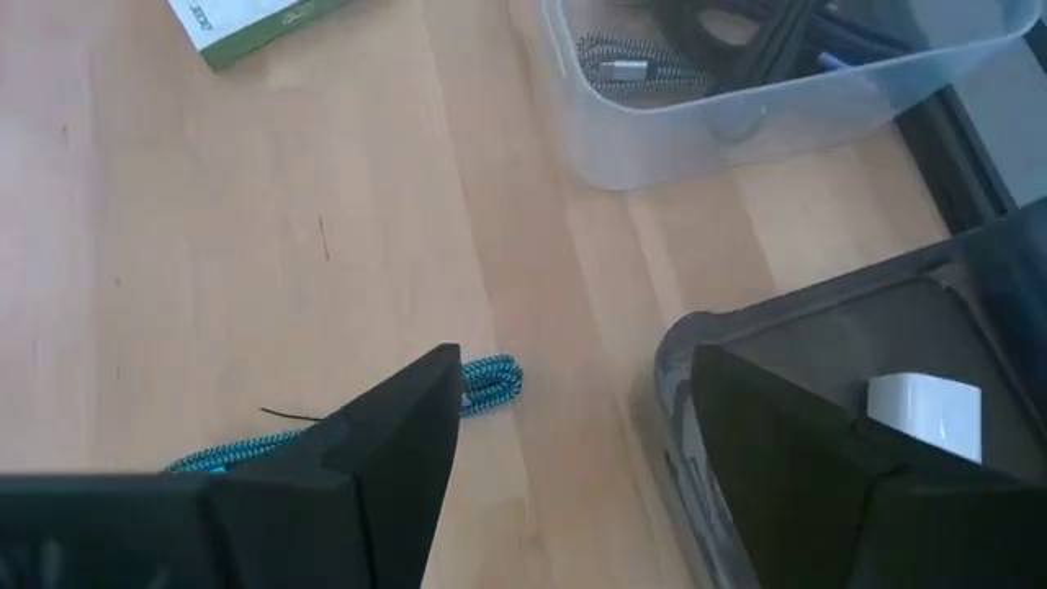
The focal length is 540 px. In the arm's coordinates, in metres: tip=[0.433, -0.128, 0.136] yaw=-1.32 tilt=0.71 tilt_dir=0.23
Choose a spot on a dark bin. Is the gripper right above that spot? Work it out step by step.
Dark bin: pixel (851, 360)
Where the gripper would land: (539, 445)
Error right in the picture ≈ 0.150 m
Error up in the picture ≈ 0.038 m
Picture right, in the arm's axes = (cos(yaw), sin(yaw)) = (cos(-1.32), sin(-1.32)) = (0.248, -0.969)
Picture up, in the arm's axes = (-sin(yaw), cos(yaw)) = (0.969, 0.248)
Move = error right × picture right + error up × picture up = 0.150 × (0.248, -0.969) + 0.038 × (0.969, 0.248) = (0.074, -0.136) m
Target = tip + move = (0.433, -0.128) + (0.074, -0.136) = (0.507, -0.264) m
Length of the move = √(0.074² + (-0.136)²) = 0.155 m
Lined up (within 0.02 m)? 0.155 ≥ 0.02, so no
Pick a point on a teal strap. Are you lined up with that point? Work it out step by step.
Teal strap: pixel (476, 385)
Where the gripper would land: (539, 445)
Error right in the picture ≈ -0.028 m
Error up in the picture ≈ 0.024 m
Picture right, in the arm's axes = (cos(yaw), sin(yaw)) = (cos(-1.32), sin(-1.32)) = (0.248, -0.969)
Picture up, in the arm's axes = (-sin(yaw), cos(yaw)) = (0.969, 0.248)
Move = error right × picture right + error up × picture up = -0.028 × (0.248, -0.969) + 0.024 × (0.969, 0.248) = (0.016, 0.033) m
Target = tip + move = (0.433, -0.128) + (0.016, 0.033) = (0.449, -0.095) m
Length of the move = √(0.016² + 0.033²) = 0.037 m
Lined up (within 0.02 m)? 0.037 ≥ 0.02, so no
